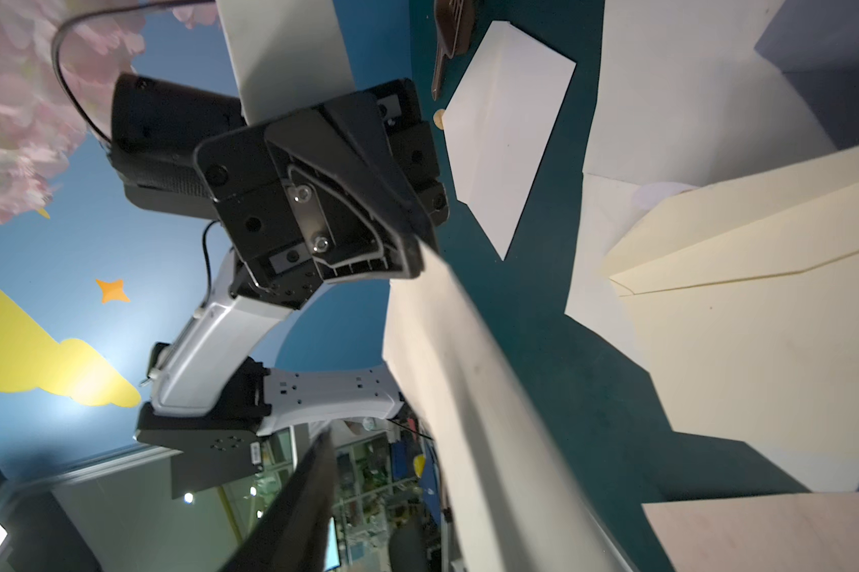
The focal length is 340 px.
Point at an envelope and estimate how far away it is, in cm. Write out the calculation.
Position in the image: (750, 273)
Edges: (748, 176), (748, 441)
Apparent span = 441 - 176 = 265 px
Physical span ≈ 14.4 cm
Distance from the camera = focal length * physical span / apparent span = 340 * 14.4 / 265 = 18.5 cm
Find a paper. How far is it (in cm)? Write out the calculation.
Position in the image: (505, 104)
Edges: (467, 204), (529, 36)
Apparent span = sqrt((529 - 467)^2 + (204 - 36)^2) = 179 px
Physical span ≈ 20.7 cm
Distance from the camera = focal length * physical span / apparent span = 340 * 20.7 / 179 = 39.3 cm
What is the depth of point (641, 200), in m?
0.240
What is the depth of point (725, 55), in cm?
18.1
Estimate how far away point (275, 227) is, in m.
0.144
